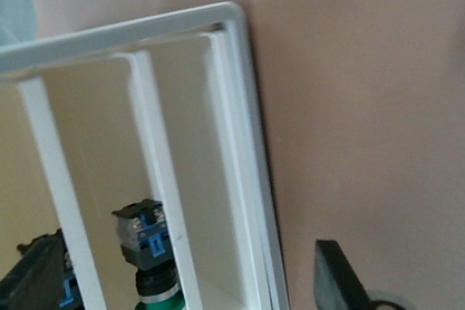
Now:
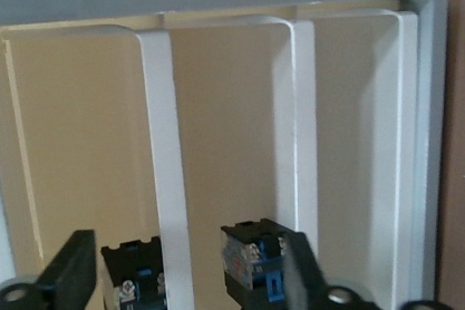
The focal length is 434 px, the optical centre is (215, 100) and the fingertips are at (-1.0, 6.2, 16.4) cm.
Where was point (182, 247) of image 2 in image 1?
[78, 228]
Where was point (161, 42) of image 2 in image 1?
[36, 86]
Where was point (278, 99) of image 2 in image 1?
[135, 108]
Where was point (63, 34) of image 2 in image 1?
out of view
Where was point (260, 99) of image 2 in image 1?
[123, 110]
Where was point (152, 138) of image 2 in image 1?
[41, 154]
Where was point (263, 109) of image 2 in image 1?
[127, 117]
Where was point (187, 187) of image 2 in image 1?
[76, 186]
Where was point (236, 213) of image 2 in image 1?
[121, 199]
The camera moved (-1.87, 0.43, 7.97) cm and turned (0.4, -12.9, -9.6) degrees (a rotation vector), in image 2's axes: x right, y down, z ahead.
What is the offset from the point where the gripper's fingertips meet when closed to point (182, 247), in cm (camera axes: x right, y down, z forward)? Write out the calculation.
Same point in image 1: (78, 228)
Lens distortion: small
Corrected for the turn = (78, 228) rotated by (-0.4, 12.9, 9.6) degrees = (161, 209)
Disparity in y = 209 − 247 = -38 px
Pixels from centre = 209 − 100 = 109 px
Depth = (focal length × move down − pixels from centre × move ahead) ÷ disparity = (434 × 0.43 − 109 × 7.97) ÷ (-38) = (186.62 − 868.73) ÷ (-38) = -682.11 ÷ (-38) = 18.0 cm
Right of the camera = (x − centre x) × depth ÷ focal length = (182 − 215) × 18.0 ÷ 434 = -1.4 cm
Down from the camera = (y − centre y) × depth ÷ focal length = (247 − 100) × 18.0 ÷ 434 = 6.1 cm
Offset = (right, down, depth) − fingertips = (-1.4, 6.1, 18.0) − (-1.0, 6.2, 16.4) = (-0.4, -0.1, 1.6) cm
Between the fingers? maybe
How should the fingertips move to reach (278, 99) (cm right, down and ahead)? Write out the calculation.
Same point in image 1: (135, 108)
Lens distortion: small
Corrected for the turn = (135, 108) rotated by (-0.4, 12.9, 9.6) degrees = (233, 106)
Disparity in x = 233 − 278 = -45 px
Pixels from centre = 233 − 215 = 18 px
Depth = (focal length × move right − pixels from centre × move ahead) ÷ disparity = (434 × (-1.87) − 18 × 7.97) ÷ (-45) = (-811.58 − 143.46) ÷ (-45) = -955.04 ÷ (-45) = 21.2 cm
Right of the camera = (x − centre x) × depth ÷ focal length = (278 − 215) × 21.2 ÷ 434 = 3.1 cm
Down from the camera = (y − centre y) × depth ÷ focal length = (99 − 100) × 21.2 ÷ 434 = 0.0 cm
Offset = (right, down, depth) − fingertips = (3.1, 0.0, 21.2) − (-1.0, 6.2, 16.4) = (4.1, -6.2, 4.8) cm
Between the fingers? no
